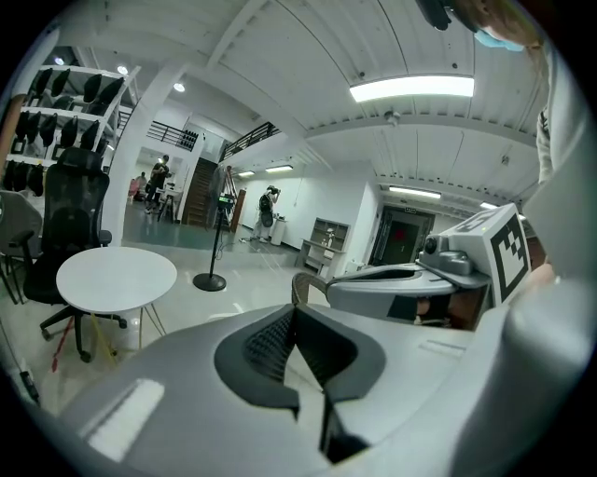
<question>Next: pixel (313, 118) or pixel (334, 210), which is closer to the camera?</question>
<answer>Pixel (313, 118).</answer>
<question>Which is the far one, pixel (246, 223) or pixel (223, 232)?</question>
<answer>Pixel (246, 223).</answer>
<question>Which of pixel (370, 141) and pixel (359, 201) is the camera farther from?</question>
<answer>Pixel (359, 201).</answer>
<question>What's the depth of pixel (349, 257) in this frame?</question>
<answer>3.19 m.</answer>
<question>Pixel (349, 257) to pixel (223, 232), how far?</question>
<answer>3.25 m.</answer>
